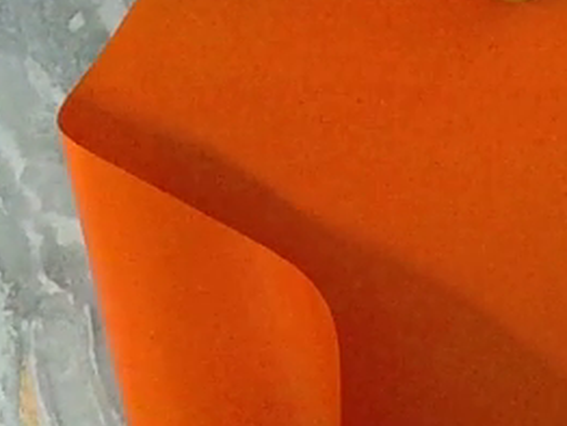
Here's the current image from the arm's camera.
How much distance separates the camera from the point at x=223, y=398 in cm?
11.1
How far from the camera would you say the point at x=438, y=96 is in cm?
11.3
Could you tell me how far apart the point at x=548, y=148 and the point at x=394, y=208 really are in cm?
2.2
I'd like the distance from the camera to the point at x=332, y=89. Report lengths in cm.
11.7
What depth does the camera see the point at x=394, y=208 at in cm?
11.2
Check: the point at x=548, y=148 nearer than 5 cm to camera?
no
